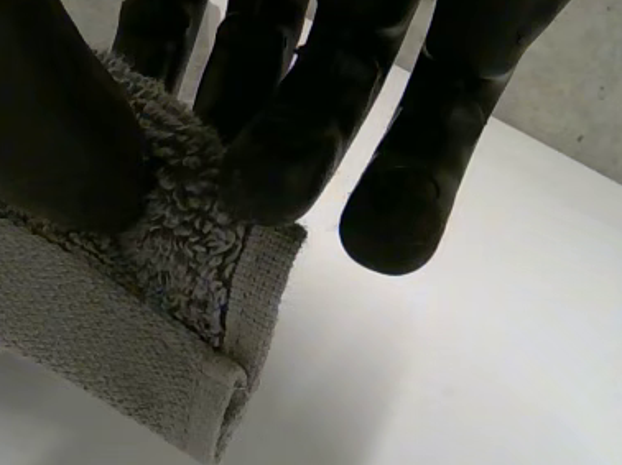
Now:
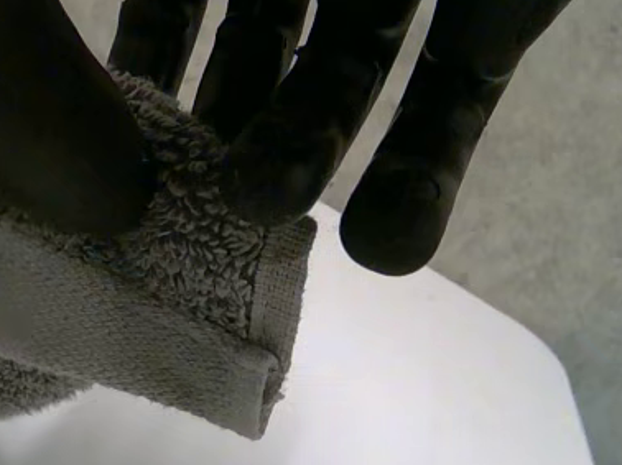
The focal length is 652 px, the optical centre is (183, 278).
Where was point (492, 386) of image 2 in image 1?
out of view
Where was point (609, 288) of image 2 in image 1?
out of view
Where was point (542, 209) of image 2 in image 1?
out of view
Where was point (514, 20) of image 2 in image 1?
on the gripper
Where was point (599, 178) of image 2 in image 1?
out of view
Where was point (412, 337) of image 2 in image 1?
out of view
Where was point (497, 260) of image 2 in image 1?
out of view
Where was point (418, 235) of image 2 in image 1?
on the gripper
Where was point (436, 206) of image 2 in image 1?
on the gripper
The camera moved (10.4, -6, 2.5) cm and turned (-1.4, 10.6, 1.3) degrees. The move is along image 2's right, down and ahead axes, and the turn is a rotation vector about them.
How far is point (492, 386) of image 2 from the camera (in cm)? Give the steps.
Match in image 1: out of view, so can't triangulate
Estimated depth: about 46.6 cm
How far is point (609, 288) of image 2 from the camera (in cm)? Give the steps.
Match in image 1: out of view, so can't triangulate
Estimated depth: about 55.5 cm
